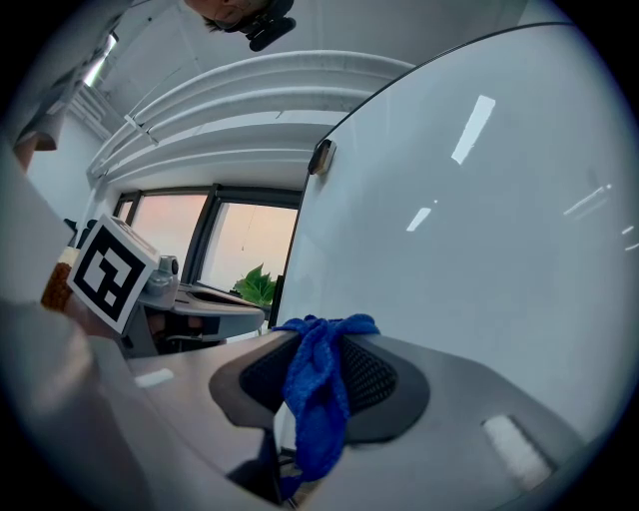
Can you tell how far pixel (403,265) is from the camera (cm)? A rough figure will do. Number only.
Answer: 16
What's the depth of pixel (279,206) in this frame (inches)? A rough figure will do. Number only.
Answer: 41
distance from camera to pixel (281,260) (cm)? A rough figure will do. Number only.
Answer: 100
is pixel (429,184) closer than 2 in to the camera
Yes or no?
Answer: No.
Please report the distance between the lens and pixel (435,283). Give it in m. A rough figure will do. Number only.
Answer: 0.13
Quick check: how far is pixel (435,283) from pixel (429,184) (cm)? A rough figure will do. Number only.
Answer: 12
